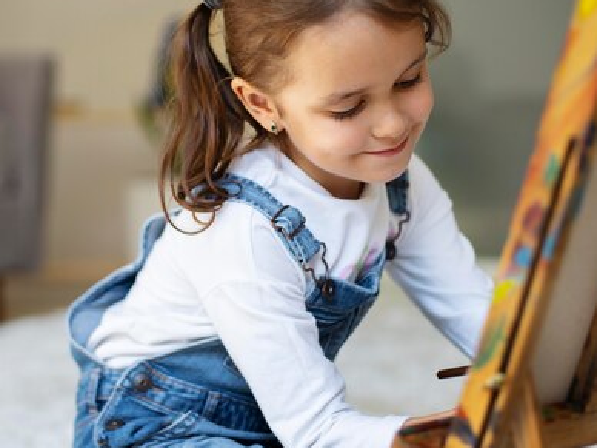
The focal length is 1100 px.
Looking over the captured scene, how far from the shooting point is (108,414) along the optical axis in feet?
3.35

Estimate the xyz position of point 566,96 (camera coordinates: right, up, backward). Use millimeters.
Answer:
(155, 74, -648)

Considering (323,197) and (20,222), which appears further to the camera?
(20,222)

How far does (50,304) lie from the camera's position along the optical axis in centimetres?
297

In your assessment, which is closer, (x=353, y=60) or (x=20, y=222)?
(x=353, y=60)

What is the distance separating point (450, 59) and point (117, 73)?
1.24m

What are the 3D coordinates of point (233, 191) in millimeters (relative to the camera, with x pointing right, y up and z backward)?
(-57, 28, -963)

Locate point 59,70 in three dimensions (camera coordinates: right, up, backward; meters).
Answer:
(-0.76, 0.49, -3.48)

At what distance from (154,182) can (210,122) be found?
1967 mm

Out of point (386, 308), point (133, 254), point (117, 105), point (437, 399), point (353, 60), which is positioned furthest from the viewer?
point (117, 105)

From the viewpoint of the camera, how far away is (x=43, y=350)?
2142 millimetres

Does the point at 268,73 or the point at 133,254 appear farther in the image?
the point at 133,254

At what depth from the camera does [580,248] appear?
77 centimetres

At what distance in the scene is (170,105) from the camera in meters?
1.09

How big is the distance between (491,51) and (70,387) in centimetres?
137

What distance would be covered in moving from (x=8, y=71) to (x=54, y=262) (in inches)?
39.6

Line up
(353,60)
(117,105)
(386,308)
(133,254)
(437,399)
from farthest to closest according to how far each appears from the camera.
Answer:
1. (117,105)
2. (133,254)
3. (386,308)
4. (437,399)
5. (353,60)

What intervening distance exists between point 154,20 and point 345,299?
2623 millimetres

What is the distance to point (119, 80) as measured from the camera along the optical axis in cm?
349

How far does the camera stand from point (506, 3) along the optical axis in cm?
263

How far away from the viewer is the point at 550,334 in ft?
2.56

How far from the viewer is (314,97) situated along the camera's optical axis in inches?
35.2

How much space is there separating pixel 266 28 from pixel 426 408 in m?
0.82
